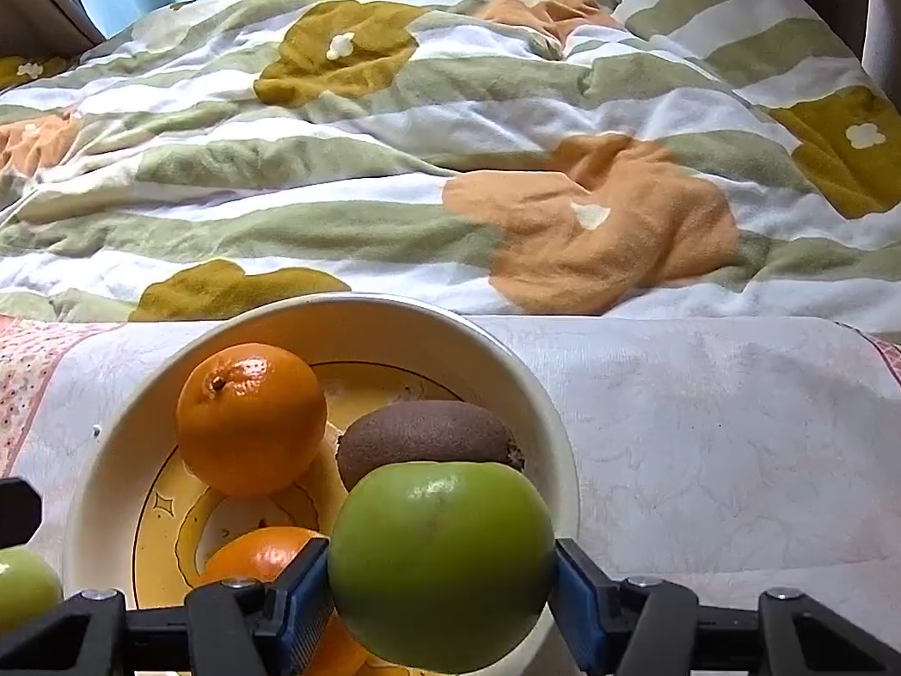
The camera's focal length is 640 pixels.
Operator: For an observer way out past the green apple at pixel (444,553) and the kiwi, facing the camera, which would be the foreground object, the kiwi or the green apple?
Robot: The kiwi
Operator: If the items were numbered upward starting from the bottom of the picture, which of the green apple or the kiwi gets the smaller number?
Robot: The green apple
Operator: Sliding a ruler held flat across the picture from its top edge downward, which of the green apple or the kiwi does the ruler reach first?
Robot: The kiwi
